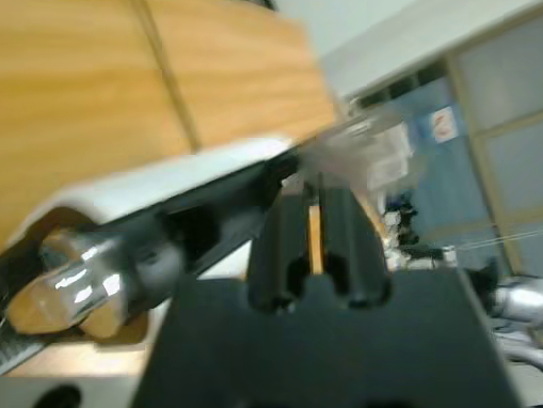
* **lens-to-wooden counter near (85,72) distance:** 0.394 metres.
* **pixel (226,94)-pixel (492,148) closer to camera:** Pixel (226,94).
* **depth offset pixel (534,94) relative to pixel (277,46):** 1.046 metres.
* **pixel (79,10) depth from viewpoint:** 0.402 metres.
